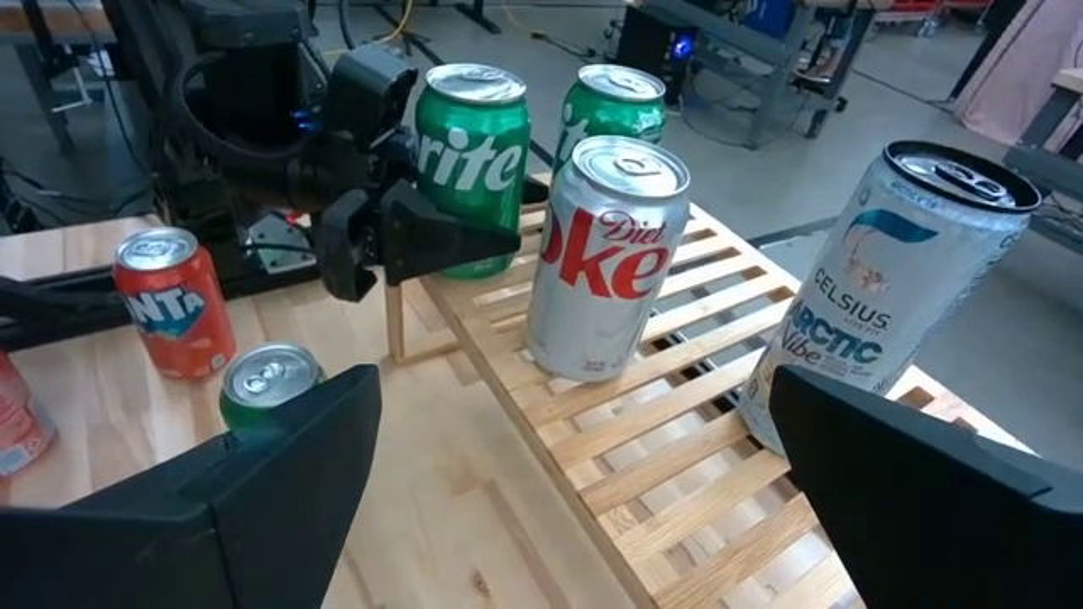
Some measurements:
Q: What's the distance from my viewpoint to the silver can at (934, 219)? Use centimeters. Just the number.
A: 19.4
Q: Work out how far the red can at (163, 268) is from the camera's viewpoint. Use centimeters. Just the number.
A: 40.3
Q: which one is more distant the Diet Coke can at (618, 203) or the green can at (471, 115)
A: green can
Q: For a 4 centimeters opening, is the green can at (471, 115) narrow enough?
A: no
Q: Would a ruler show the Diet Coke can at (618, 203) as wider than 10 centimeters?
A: no
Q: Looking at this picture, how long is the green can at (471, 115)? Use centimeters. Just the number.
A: 8.5
